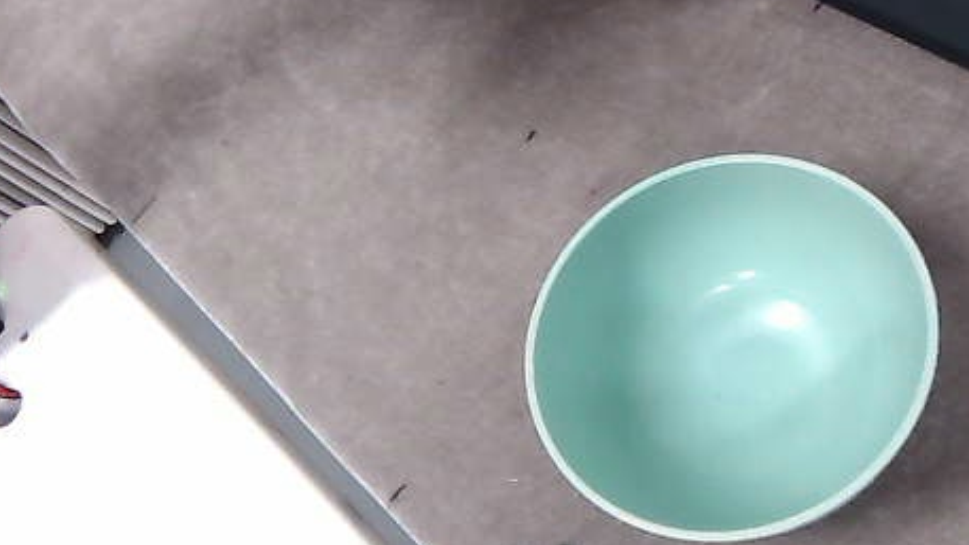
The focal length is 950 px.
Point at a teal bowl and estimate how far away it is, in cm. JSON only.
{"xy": [732, 338], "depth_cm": 33.5}
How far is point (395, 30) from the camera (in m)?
0.45
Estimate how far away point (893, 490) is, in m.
0.30
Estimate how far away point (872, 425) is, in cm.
29.6
